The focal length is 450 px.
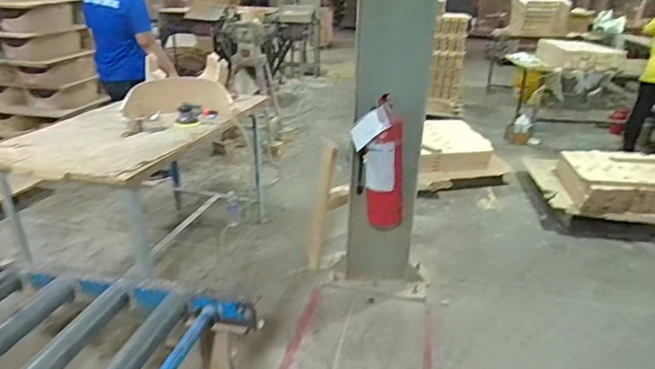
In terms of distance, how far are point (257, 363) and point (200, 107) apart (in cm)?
108.5

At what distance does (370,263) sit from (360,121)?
71.1cm

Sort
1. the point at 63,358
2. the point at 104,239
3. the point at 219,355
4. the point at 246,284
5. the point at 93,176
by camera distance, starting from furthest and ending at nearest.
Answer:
the point at 104,239
the point at 246,284
the point at 93,176
the point at 219,355
the point at 63,358

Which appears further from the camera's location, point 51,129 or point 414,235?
point 414,235

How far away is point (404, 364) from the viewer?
1.748 meters

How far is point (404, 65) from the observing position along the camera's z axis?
1.648 m

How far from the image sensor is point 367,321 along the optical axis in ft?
6.185

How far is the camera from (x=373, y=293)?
2.116 m

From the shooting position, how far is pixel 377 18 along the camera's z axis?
5.302ft

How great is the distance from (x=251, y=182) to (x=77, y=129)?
0.907 m

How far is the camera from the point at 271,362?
1.772 meters

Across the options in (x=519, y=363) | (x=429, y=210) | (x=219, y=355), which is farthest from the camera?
(x=429, y=210)

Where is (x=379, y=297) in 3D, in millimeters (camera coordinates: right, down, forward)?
(242, 530, 2113)

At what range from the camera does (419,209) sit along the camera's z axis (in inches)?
108.36

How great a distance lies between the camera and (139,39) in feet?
8.599

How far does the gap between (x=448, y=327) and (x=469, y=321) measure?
9.1cm

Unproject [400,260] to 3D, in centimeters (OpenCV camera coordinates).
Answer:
(34.0, 35.4, 210.9)

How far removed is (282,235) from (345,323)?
0.778 metres

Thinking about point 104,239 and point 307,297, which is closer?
point 307,297

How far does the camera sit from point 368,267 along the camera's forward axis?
7.008ft

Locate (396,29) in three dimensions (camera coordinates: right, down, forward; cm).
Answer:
(24.5, -54.7, 160.3)

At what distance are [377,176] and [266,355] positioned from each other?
853 mm

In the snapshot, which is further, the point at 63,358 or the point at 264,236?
the point at 264,236
